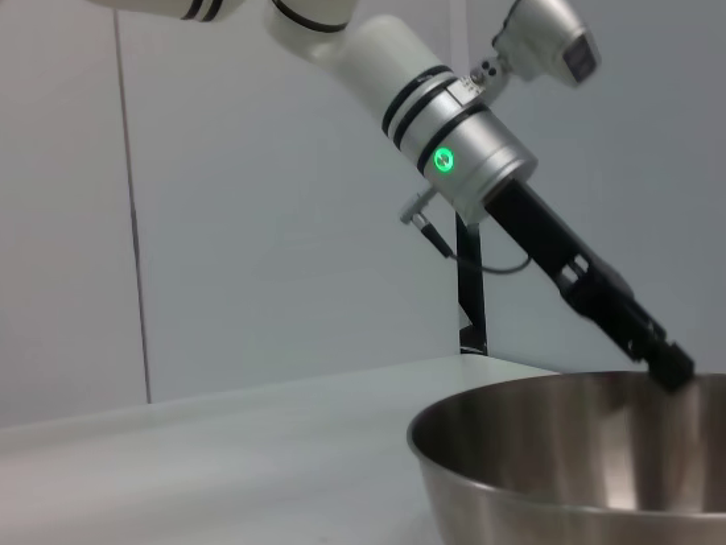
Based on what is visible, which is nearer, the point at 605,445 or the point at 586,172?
the point at 605,445

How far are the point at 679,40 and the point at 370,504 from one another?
1.591ft

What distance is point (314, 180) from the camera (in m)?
0.924

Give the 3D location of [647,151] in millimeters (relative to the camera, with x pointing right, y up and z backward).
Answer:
(267, 114, -752)

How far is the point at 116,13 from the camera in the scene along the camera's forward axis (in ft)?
2.668

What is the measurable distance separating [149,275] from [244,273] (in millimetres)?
103

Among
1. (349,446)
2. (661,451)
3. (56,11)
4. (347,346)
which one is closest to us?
(661,451)

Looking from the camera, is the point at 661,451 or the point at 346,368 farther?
the point at 346,368

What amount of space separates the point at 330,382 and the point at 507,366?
0.215 metres

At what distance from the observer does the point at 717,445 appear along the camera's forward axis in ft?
1.375

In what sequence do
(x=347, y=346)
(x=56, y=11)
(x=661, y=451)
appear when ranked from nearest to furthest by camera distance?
(x=661, y=451) < (x=56, y=11) < (x=347, y=346)

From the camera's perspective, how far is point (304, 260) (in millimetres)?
925

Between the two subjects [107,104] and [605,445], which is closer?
[605,445]

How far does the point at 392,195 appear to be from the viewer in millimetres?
971

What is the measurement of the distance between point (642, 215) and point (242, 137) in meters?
0.426

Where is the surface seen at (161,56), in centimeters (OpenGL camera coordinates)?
(-20.7, 22.2, -83.6)

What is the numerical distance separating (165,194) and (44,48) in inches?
6.99

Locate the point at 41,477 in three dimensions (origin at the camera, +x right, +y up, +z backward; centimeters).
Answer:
(-24.9, -15.9, -62.7)

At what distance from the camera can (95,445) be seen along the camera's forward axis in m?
0.708

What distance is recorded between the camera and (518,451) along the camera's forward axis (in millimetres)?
439

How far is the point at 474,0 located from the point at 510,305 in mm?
369

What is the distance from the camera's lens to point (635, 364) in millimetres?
783

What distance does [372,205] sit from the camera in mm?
960
